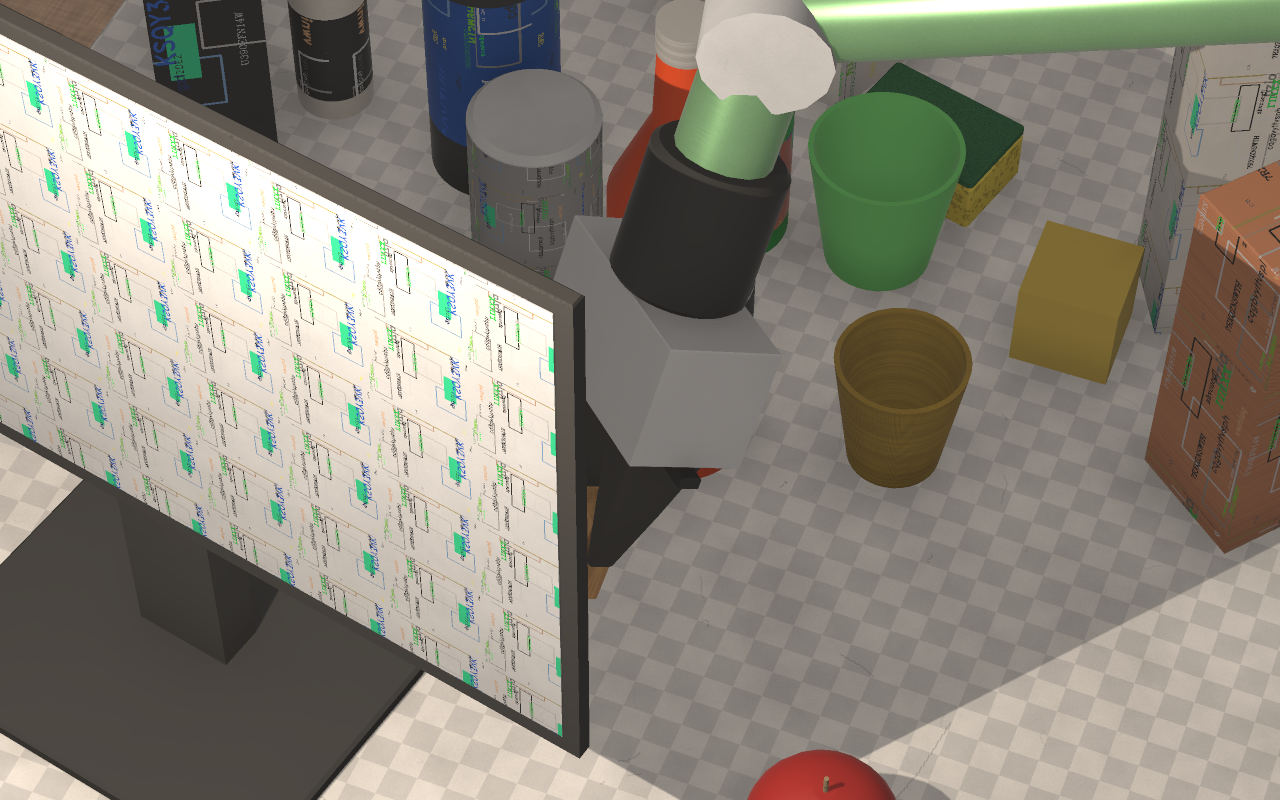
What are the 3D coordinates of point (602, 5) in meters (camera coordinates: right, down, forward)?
(-0.023, -0.240, 1.901)

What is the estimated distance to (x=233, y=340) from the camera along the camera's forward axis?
1332 millimetres

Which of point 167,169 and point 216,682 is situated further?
point 216,682

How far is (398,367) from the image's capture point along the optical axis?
4.164 feet

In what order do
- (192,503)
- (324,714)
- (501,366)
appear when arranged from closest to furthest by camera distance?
(501,366) < (192,503) < (324,714)

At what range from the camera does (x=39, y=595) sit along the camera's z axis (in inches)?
63.25

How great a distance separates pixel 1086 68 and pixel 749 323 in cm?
54.4

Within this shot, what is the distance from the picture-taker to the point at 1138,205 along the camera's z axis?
1.798 meters

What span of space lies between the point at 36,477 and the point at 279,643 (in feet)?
0.589

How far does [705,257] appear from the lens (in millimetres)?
1367

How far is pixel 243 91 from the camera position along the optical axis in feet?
5.701

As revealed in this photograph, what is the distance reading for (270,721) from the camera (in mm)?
1559

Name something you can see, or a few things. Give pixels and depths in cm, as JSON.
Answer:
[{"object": "cup", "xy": [884, 167], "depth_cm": 176.8}]

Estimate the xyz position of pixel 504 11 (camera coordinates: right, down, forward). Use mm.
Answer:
(-73, -209, 1685)

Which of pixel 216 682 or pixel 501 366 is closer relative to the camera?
pixel 501 366

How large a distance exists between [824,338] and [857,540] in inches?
5.51

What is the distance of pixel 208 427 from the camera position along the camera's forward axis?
1.397 metres

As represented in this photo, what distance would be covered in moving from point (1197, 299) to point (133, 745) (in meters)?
0.573
